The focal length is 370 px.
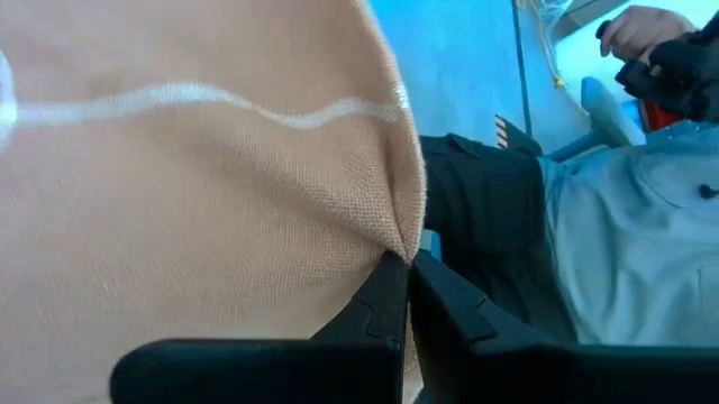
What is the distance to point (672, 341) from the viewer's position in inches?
17.74

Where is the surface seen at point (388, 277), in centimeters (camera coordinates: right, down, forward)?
(0.6, 1.6, 8.3)

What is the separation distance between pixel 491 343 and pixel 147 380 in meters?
0.046

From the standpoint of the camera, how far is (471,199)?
0.617 m

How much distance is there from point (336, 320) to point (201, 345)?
3.2 centimetres

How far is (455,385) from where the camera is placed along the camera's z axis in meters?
0.062

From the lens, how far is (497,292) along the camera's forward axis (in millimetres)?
610

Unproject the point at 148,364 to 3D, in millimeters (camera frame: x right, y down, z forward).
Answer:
(-21, 16, 36)

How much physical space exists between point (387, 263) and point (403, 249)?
0.045ft

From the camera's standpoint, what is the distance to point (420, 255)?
0.326ft

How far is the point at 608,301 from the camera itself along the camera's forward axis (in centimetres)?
49.9

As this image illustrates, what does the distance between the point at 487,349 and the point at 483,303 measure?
0.017 metres

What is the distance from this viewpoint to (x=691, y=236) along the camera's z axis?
1.469ft

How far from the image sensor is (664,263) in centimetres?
45.9

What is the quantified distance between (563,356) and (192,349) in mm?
36

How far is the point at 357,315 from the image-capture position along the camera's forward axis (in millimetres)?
66

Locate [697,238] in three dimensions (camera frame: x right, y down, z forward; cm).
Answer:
(41.3, 4.0, 44.4)
